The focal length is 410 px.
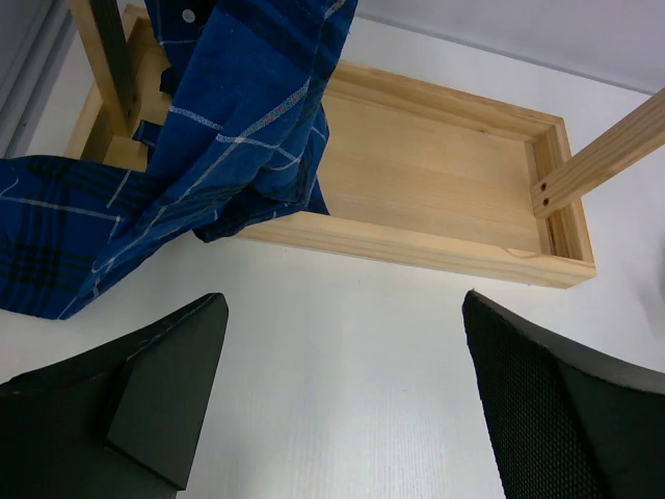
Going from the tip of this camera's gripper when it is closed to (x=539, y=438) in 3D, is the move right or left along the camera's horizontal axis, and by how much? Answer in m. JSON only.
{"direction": "right", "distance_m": 0.044}

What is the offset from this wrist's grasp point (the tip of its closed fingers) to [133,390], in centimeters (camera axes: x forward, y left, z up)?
(-6.4, 4.4, -1.0)

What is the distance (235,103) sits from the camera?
0.14 m

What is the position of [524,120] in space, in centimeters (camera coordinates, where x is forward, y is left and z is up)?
(54.9, -25.4, 17.7)

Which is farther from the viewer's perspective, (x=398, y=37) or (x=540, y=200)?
(x=398, y=37)

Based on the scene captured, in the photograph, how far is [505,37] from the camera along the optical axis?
674mm

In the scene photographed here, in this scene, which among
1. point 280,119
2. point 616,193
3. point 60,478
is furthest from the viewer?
point 616,193

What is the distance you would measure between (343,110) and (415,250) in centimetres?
21.7

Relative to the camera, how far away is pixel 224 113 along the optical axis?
5.70 inches

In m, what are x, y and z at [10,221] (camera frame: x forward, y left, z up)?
(0.345, 0.281, 0.024)

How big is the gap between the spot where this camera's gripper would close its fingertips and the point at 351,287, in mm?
289

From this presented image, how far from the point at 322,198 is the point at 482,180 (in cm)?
22.8

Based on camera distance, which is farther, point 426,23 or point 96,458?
point 426,23

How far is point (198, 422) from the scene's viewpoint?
0.12 meters

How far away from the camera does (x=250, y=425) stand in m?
0.36

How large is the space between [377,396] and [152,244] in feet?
0.83

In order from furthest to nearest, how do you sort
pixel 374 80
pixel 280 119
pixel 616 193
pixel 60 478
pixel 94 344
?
pixel 616 193, pixel 374 80, pixel 94 344, pixel 280 119, pixel 60 478

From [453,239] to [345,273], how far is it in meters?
0.12

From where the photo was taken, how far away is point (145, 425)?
9.1 cm

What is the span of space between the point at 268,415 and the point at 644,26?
80.8 centimetres

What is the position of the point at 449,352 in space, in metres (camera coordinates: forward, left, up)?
(0.435, -0.120, -0.110)

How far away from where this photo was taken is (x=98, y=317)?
363 millimetres

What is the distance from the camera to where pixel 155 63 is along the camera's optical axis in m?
0.47

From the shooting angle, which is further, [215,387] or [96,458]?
[215,387]

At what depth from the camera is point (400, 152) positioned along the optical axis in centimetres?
52.2

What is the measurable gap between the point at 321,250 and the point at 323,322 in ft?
0.26

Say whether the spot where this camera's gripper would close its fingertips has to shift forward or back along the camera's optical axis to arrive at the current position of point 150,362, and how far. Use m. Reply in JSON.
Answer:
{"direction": "back", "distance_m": 0.057}
